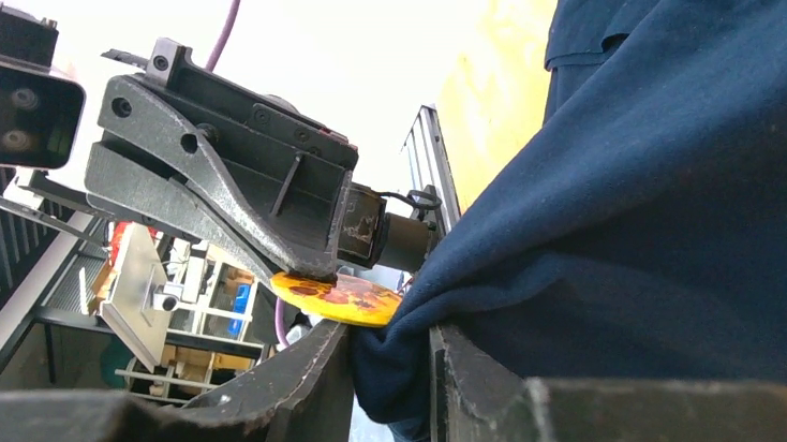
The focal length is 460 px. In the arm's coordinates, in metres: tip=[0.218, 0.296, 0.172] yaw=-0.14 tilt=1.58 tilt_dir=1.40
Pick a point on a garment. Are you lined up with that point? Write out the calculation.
Garment: at (655, 252)
Going straight down, the gripper lands at: (390, 310)
Gap right in the image ≈ 0.047 m
Gap up in the image ≈ 0.015 m
Image right, in the arm's axes = (cos(yaw), sin(yaw)) = (cos(-0.14), sin(-0.14)) = (0.990, -0.140)
Image up, in the arm's axes = (-sin(yaw), cos(yaw)) = (0.140, 0.990)
Move = gap right * image right + gap up * image up = 0.047 * (0.990, -0.140) + 0.015 * (0.140, 0.990) = (0.049, 0.008) m
Goal = tip + move = (0.218, 0.296) + (0.049, 0.008) = (0.267, 0.304) m
Distance to move = sqrt(0.049^2 + 0.008^2) = 0.050 m
Lined up (within 0.02 m)? 0.050 >= 0.02, so no
